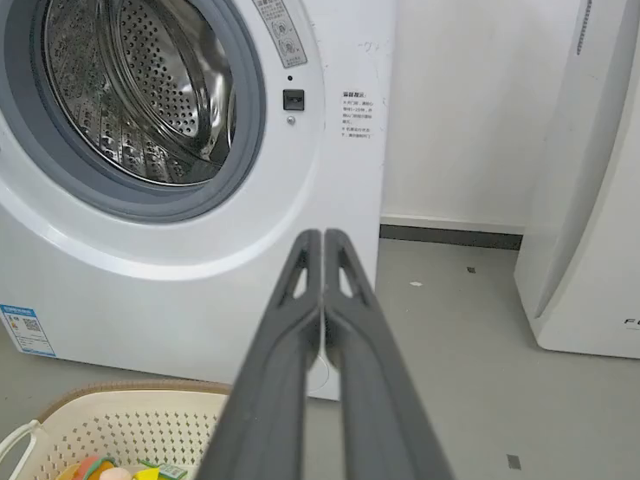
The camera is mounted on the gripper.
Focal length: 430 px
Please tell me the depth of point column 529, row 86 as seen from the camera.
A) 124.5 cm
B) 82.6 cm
B

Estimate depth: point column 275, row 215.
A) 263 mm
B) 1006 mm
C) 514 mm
C

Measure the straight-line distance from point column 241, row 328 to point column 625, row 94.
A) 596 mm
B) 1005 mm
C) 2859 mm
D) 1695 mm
A

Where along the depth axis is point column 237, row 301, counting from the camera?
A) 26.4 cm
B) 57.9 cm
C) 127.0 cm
B

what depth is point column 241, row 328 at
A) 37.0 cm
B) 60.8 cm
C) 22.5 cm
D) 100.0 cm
B

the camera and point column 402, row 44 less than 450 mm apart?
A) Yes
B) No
B

